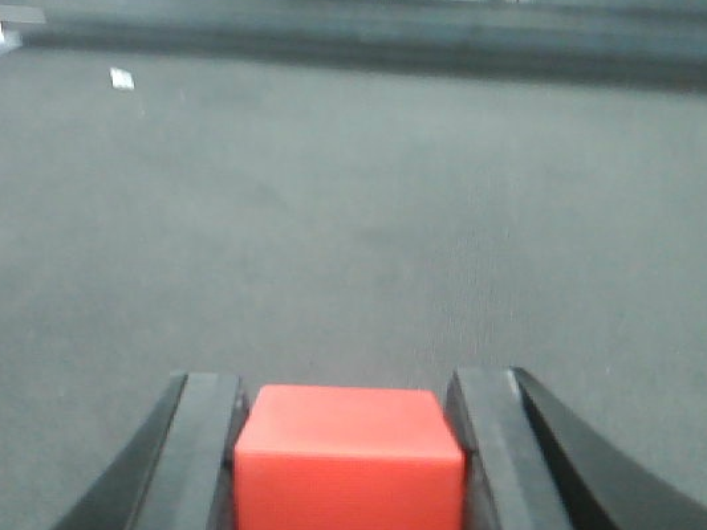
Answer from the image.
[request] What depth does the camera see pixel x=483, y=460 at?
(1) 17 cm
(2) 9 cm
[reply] (2)
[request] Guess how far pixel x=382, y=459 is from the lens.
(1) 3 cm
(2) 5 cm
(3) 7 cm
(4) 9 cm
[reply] (4)
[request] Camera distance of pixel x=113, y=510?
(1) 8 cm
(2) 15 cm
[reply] (1)
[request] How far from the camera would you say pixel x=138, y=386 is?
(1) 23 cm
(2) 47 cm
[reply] (2)
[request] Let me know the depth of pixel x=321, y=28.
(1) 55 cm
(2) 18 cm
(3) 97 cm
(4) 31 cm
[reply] (3)
